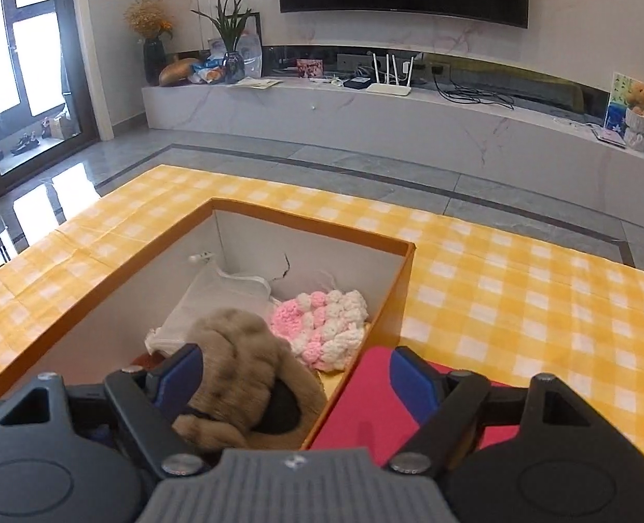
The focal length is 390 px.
[request] What depth does the camera see the box located at (x=304, y=221) at (inches)?
[reply] 13.4 inches
[request] Tell me the distance between the camera and the yellow checked tablecloth located at (x=537, y=304). [inches]
[reply] 15.4 inches
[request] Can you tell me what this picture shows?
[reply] A gripper is held over an open box containing a brown furry item, a pink and white knitted item and a white pouch, on a table with a yellow checked cloth in a living room.
[request] Checking: how far is the yellow checked tablecloth located at (x=537, y=304) from the magenta cloth located at (x=377, y=393) (inches)?
[reply] 11.7 inches
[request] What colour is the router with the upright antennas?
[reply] White
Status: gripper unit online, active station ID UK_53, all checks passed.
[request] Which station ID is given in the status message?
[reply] The active station ID is UK_53.
[request] Between pixel (x=142, y=336) and the magenta cloth located at (x=377, y=393), which is nearer the lens?
[reply] the magenta cloth located at (x=377, y=393)
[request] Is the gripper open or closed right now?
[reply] Open
